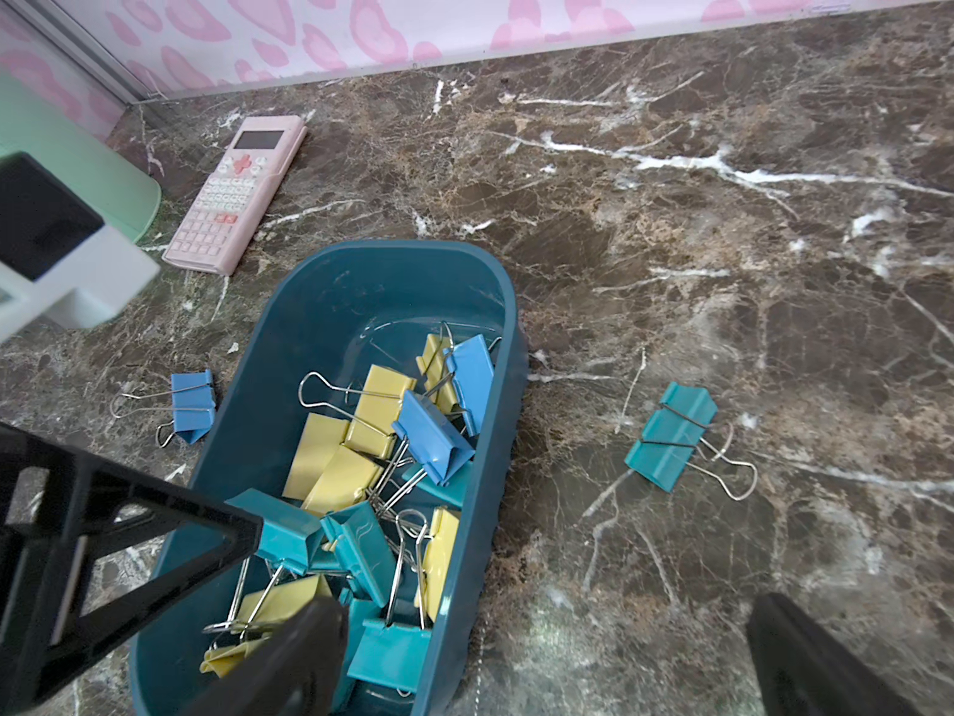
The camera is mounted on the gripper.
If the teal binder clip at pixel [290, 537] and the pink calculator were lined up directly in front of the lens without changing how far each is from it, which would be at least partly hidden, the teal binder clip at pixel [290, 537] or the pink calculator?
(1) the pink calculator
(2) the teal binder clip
1
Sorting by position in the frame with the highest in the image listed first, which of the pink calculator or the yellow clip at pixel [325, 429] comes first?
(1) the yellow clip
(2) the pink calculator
2
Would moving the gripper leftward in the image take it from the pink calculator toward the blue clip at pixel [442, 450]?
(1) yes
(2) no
2
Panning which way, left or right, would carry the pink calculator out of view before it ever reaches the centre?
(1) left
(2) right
2
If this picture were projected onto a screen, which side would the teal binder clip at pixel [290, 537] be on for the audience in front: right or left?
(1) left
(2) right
1
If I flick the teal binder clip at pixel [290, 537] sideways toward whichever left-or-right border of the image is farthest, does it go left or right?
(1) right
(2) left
1
